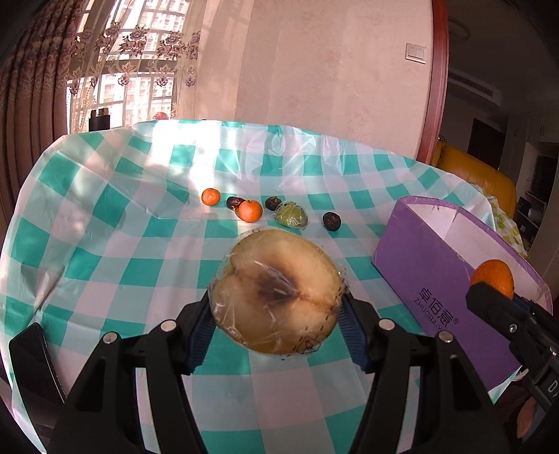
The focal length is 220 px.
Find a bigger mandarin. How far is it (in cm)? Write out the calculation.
Location: (249, 210)
Opposite edges: (239, 205), (261, 216)
Apparent size = √((261 − 239)² + (216 − 205)²) = 25 px
Real size ≈ 4.5 cm
Depth = focal length × real size / apparent size = 220 × 4.5 / 25 = 39.6 cm
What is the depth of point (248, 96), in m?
0.88
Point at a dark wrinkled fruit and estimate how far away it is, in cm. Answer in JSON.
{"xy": [331, 219], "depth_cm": 40.2}
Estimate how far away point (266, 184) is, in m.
0.52
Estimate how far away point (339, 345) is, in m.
0.20
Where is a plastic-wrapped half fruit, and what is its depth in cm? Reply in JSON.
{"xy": [276, 292], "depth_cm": 9.3}
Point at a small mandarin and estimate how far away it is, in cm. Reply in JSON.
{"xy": [210, 196], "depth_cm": 42.2}
